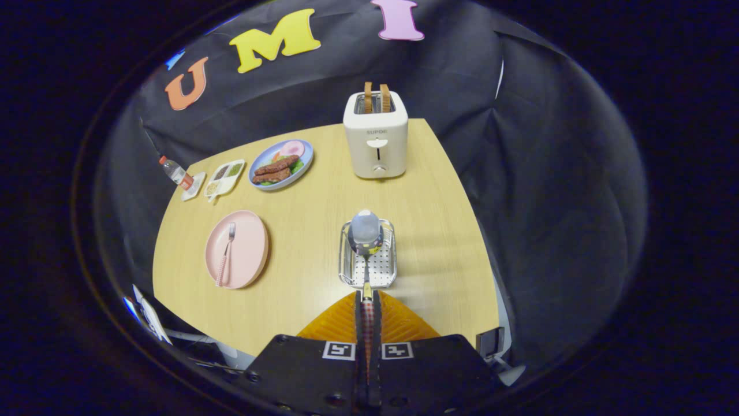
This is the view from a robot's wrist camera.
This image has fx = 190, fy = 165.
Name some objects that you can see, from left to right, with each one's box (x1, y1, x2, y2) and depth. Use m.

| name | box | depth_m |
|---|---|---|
| pink plate | [205, 210, 268, 289] | 0.338 |
| blue plate | [248, 139, 313, 191] | 0.495 |
| brown sausage | [252, 168, 291, 184] | 0.418 |
| brown sausage | [255, 155, 299, 176] | 0.436 |
| white toaster | [343, 91, 408, 179] | 0.324 |
| bread slice | [380, 84, 391, 113] | 0.324 |

